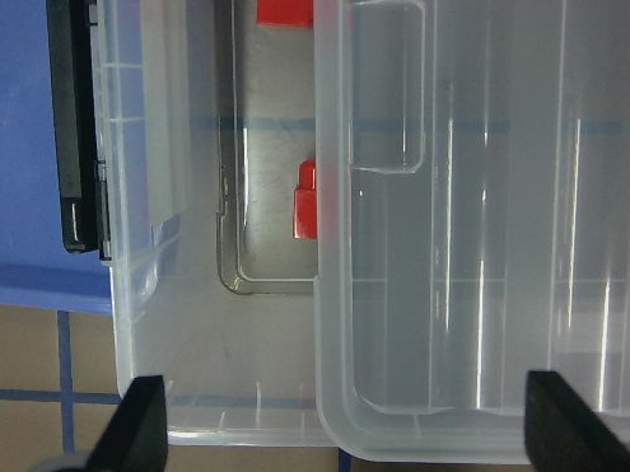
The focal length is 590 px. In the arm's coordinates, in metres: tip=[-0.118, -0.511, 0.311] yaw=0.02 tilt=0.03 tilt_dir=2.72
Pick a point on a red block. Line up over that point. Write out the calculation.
Red block: pixel (283, 0)
Spot straight below the gripper: (326, 207)
Gap right in the picture ≈ -0.028 m
Gap up in the picture ≈ 0.153 m
Picture right, in the arm's axes = (cos(yaw), sin(yaw)) = (cos(0.02), sin(0.02)) = (1.000, 0.020)
Picture up, in the arm's axes = (-sin(yaw), cos(yaw)) = (-0.020, 1.000)
Move = gap right × picture right + gap up × picture up = -0.028 × (1.000, 0.020) + 0.153 × (-0.020, 1.000) = (-0.031, 0.152) m
Target = tip + move = (-0.118, -0.511) + (-0.031, 0.152) = (-0.149, -0.359) m
Distance to move = √((-0.031)² + 0.152²) = 0.155 m
Lined up before moving (within 0.02 m)? 0.155 ≥ 0.02, so no
